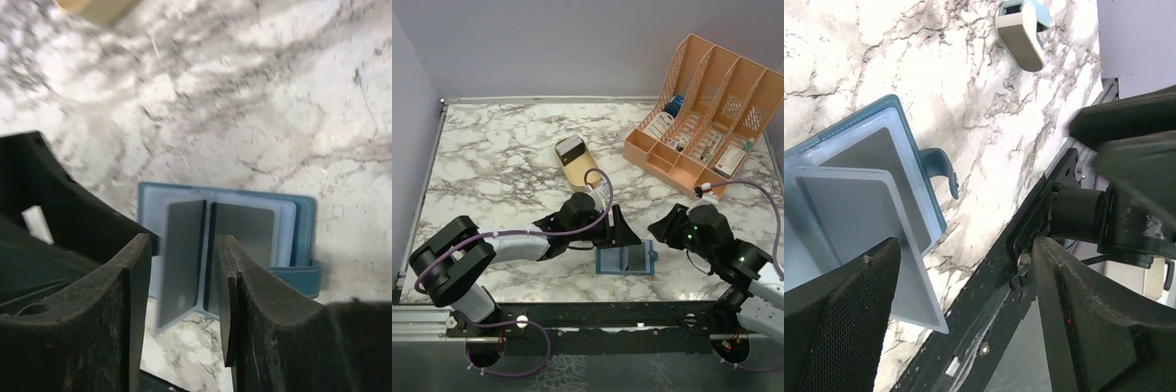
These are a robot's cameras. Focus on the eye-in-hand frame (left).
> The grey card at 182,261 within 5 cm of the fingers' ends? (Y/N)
N
